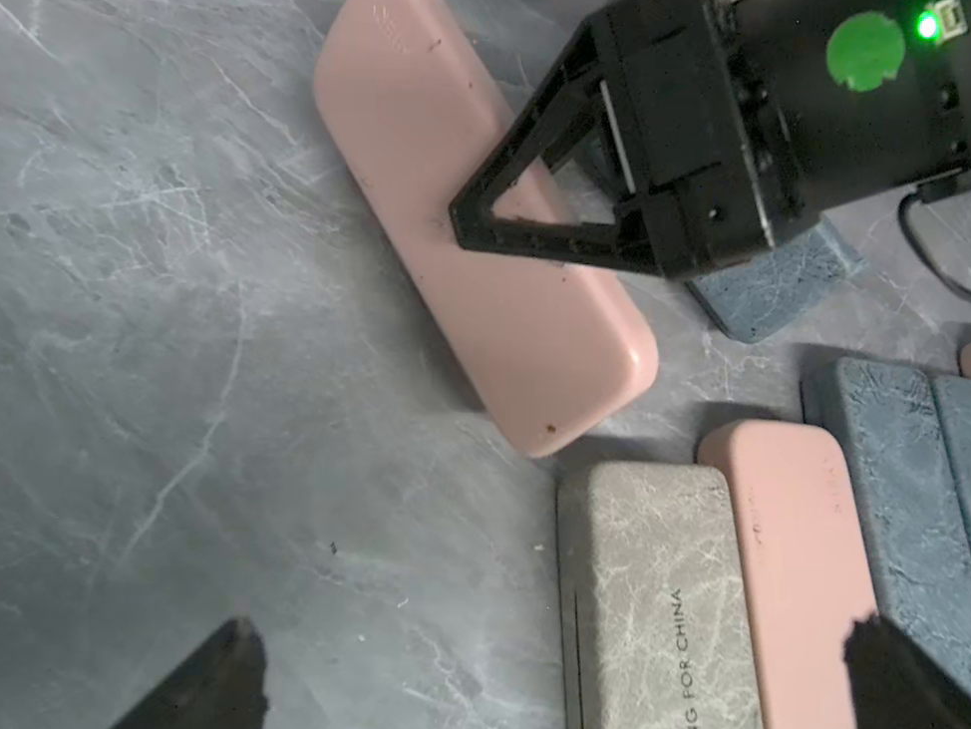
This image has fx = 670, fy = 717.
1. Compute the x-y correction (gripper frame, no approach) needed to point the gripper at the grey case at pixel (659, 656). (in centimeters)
Right by 3.1 cm / down by 13.2 cm
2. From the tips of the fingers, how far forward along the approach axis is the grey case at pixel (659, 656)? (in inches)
3.6 in
